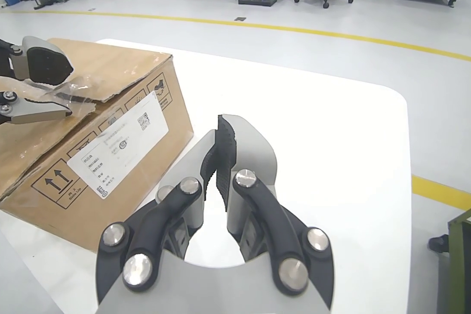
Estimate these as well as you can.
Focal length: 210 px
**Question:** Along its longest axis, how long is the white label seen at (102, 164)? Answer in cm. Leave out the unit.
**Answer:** 12.5

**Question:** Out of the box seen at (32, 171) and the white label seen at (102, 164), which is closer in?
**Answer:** box

